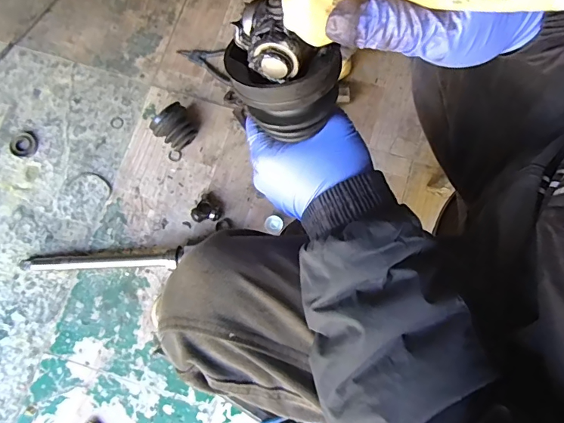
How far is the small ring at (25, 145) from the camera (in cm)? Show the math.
Edge pixels: (9, 144), (38, 144)
True size ~ 6.4 cm
Size in the image = 38 - 9 = 29 px
Focal length ~ 420 px
Depth = focal length * true size / size in the image = 420 * 6.4 / 29 = 92.7 cm
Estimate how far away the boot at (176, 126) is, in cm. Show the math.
Edge pixels: (161, 110), (190, 143)
True size ~ 9.3 cm
Size in the image = sqrt((190 - 161)**2 + (143 - 110)**2) = 44 px
Depth = focal length * true size / size in the image = 420 * 9.3 / 44 = 88.8 cm
